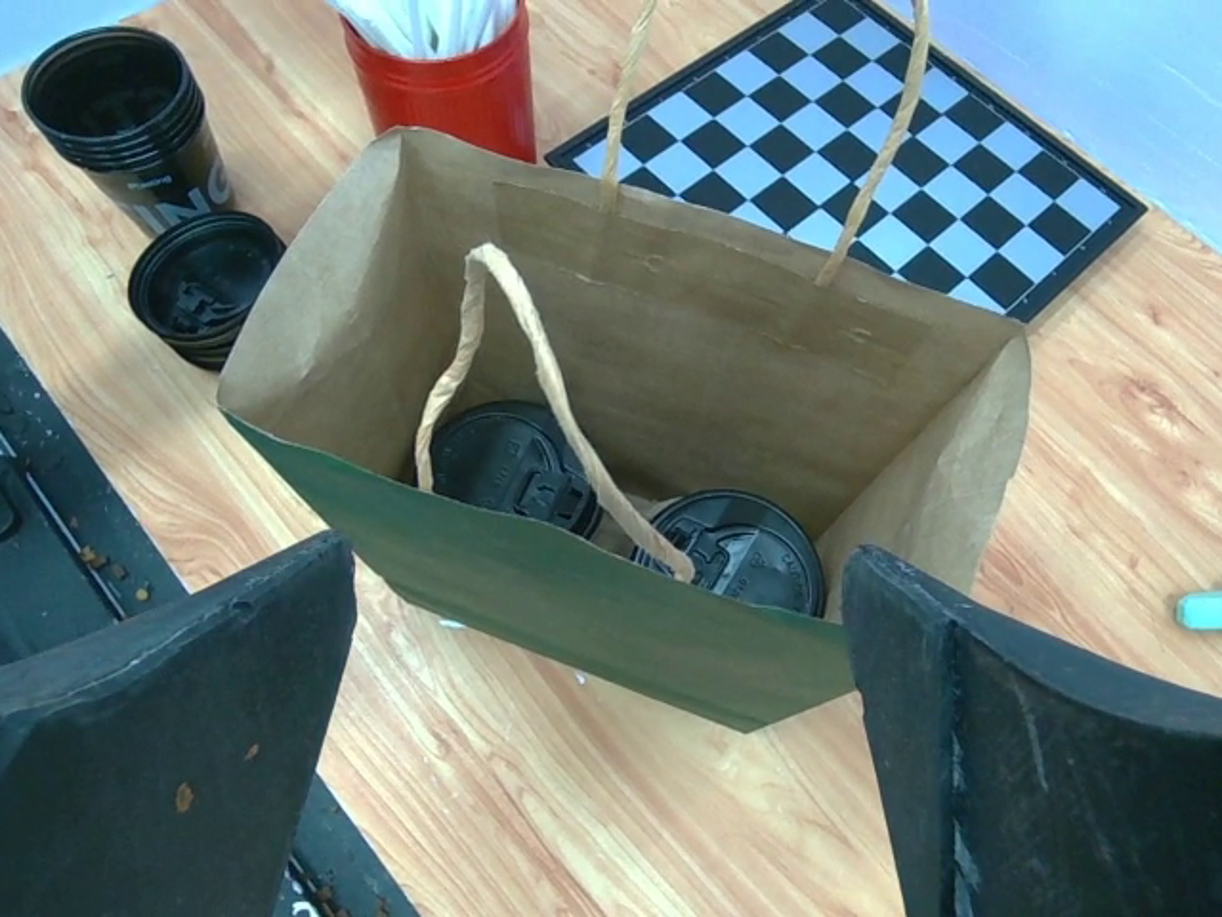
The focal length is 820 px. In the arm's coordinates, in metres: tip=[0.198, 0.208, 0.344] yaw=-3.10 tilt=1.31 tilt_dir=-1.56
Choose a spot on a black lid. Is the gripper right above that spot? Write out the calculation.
Black lid: pixel (741, 539)
Spot straight below the gripper: (576, 742)
Error right in the picture ≈ 0.071 m
Error up in the picture ≈ 0.075 m
Picture right, in the arm's axes = (cos(yaw), sin(yaw)) = (cos(-3.10), sin(-3.10)) = (-0.999, -0.042)
Picture up, in the arm's axes = (-sin(yaw), cos(yaw)) = (0.042, -0.999)
Move = error right × picture right + error up × picture up = 0.071 × (-0.999, -0.042) + 0.075 × (0.042, -0.999) = (-0.068, -0.078) m
New position = tip + move = (0.198, 0.208) + (-0.068, -0.078) = (0.130, 0.130) m
Distance to move = √((-0.068)² + (-0.078)²) = 0.103 m
Lined up (within 0.02 m)? 0.103 ≥ 0.02, so no
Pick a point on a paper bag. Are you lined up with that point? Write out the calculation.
Paper bag: pixel (825, 396)
Spot straight below the gripper: (576, 742)
Error right in the picture ≈ 0.094 m
Error up in the picture ≈ 0.110 m
Picture right, in the arm's axes = (cos(yaw), sin(yaw)) = (cos(-3.10), sin(-3.10)) = (-0.999, -0.042)
Picture up, in the arm's axes = (-sin(yaw), cos(yaw)) = (0.042, -0.999)
Move = error right × picture right + error up × picture up = 0.094 × (-0.999, -0.042) + 0.110 × (0.042, -0.999) = (-0.089, -0.114) m
New position = tip + move = (0.198, 0.208) + (-0.089, -0.114) = (0.109, 0.094) m
Distance to move = √((-0.089)² + (-0.114)²) = 0.145 m
Lined up (within 0.02 m)? 0.145 ≥ 0.02, so no
